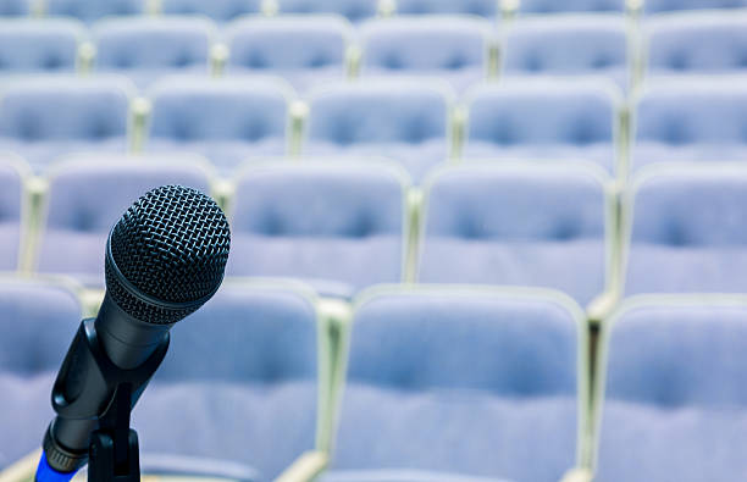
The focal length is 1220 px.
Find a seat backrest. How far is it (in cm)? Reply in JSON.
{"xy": [542, 114], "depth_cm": 399.5}
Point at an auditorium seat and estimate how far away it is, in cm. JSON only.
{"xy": [516, 226], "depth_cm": 332.5}
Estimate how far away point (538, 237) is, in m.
3.319
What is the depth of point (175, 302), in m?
1.533
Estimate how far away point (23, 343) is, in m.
2.877
